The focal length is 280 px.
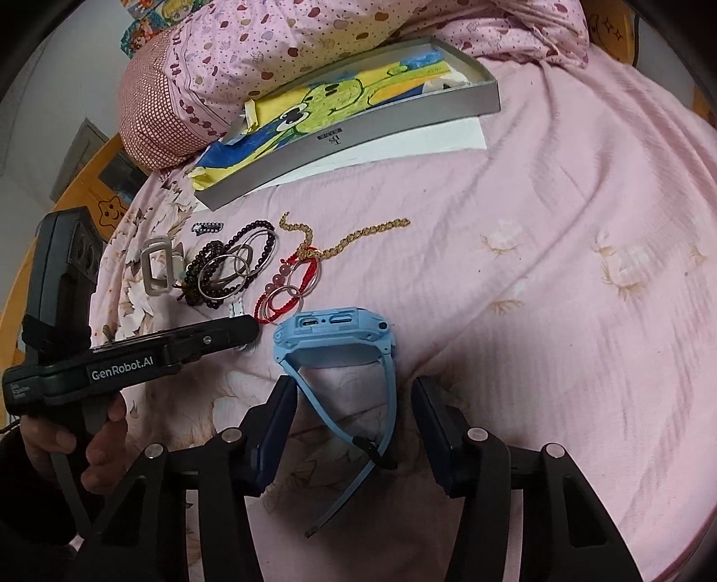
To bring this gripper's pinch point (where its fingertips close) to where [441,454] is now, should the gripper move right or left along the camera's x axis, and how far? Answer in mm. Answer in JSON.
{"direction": "right", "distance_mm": 25}

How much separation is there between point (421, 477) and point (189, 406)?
0.555ft

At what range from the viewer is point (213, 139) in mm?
413

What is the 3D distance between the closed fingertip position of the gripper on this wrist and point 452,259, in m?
0.08

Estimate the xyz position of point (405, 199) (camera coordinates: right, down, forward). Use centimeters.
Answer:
(3.5, -7.7, 17.5)

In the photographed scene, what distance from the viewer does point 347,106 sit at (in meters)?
0.27

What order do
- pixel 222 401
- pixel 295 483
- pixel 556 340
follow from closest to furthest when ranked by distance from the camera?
1. pixel 556 340
2. pixel 295 483
3. pixel 222 401

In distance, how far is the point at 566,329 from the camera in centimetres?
9.4

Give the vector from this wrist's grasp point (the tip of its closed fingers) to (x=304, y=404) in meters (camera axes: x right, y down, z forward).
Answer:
(-0.027, 0.011, 0.006)

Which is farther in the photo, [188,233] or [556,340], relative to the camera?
[188,233]

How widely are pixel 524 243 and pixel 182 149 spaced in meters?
0.63

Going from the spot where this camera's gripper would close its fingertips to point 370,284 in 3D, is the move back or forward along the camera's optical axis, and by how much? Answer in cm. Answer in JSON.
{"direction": "forward", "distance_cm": 2.7}

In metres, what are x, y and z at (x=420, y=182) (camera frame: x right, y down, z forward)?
(0.047, -0.091, 0.176)

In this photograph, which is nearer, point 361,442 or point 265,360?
point 361,442

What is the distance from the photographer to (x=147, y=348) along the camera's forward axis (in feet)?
0.33

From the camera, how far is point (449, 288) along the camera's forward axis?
0.439 ft

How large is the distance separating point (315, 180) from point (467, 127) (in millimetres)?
147

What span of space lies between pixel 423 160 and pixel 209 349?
0.20 meters

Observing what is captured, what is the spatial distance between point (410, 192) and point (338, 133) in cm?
10.2

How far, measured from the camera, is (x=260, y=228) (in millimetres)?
231

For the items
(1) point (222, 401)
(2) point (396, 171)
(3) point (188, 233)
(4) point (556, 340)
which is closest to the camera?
(4) point (556, 340)

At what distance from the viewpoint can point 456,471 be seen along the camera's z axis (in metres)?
0.06

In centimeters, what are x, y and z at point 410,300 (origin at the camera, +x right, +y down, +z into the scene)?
(2.9, -0.6, 14.1)

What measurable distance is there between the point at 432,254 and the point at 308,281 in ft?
0.27

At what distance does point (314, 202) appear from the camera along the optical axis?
0.703ft

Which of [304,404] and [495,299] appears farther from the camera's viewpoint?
[304,404]

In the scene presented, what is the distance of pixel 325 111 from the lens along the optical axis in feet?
0.95
